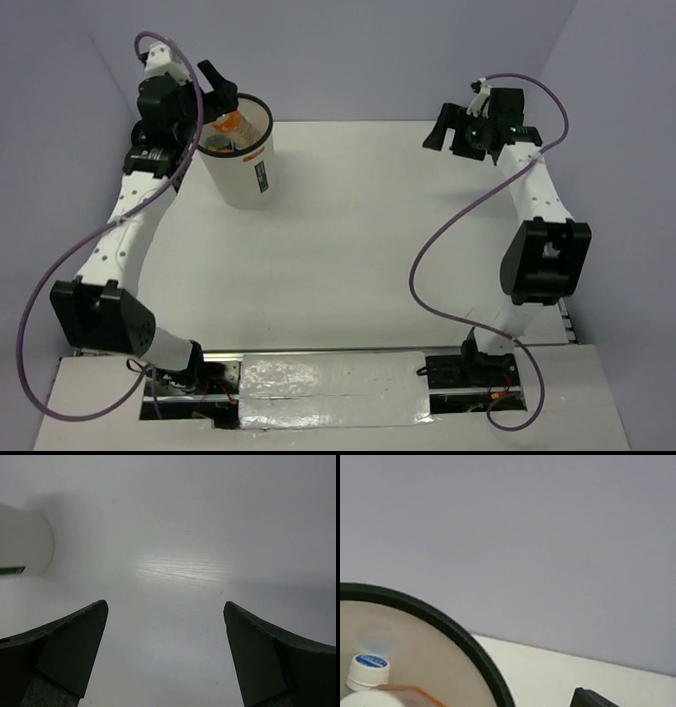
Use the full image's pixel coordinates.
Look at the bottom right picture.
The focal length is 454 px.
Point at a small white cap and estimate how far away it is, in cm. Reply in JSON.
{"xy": [368, 672], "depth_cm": 34.0}
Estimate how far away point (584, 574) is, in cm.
53.5
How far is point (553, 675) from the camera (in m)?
0.65
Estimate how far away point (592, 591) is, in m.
0.56
